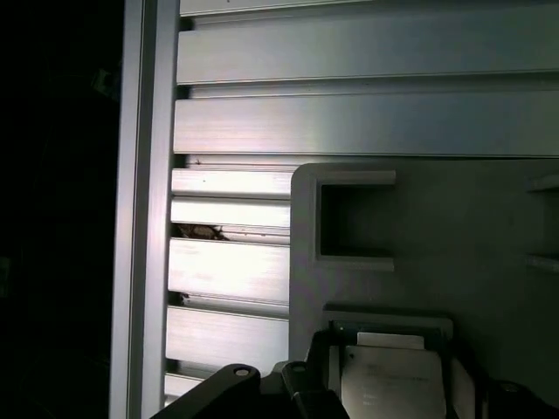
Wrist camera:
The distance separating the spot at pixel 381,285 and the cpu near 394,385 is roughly 43 mm.
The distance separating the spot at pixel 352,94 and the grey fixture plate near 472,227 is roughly 83 mm.
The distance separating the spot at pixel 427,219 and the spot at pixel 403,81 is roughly 65 mm.
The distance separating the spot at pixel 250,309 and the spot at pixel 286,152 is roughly 84 mm.
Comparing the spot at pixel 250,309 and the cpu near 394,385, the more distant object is the spot at pixel 250,309.
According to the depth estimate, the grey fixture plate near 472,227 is 153 mm from the camera.
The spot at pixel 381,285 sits 164 mm from the camera.
